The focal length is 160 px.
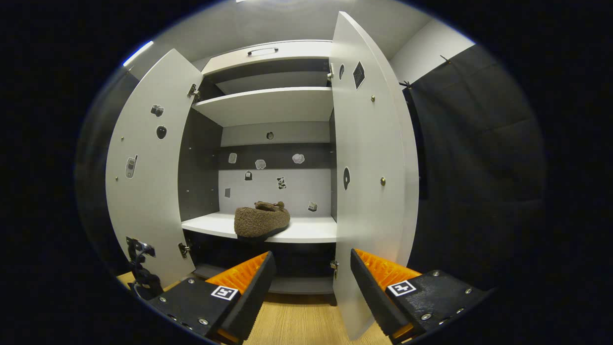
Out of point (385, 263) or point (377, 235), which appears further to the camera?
point (377, 235)

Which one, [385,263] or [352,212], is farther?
[352,212]

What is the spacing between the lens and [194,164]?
0.467 m

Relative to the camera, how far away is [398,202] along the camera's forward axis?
10.8 centimetres

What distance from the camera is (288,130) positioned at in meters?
0.668

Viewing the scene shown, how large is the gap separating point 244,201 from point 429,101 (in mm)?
1251

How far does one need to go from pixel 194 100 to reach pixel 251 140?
0.329 m

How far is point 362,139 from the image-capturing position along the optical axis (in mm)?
183

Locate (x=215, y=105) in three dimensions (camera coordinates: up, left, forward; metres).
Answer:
(0.269, 0.319, 0.446)

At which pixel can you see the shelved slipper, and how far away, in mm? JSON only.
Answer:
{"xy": [261, 220], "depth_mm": 345}

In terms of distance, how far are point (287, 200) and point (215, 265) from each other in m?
0.417

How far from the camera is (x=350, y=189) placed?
0.245 metres

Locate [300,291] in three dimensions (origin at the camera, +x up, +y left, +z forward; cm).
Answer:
(-35.6, 1.7, 30.6)

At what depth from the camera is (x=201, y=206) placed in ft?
1.635

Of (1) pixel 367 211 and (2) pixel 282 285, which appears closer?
(1) pixel 367 211

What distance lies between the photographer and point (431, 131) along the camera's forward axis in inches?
27.69

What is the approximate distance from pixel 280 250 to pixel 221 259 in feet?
0.805

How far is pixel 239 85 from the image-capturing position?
542 millimetres
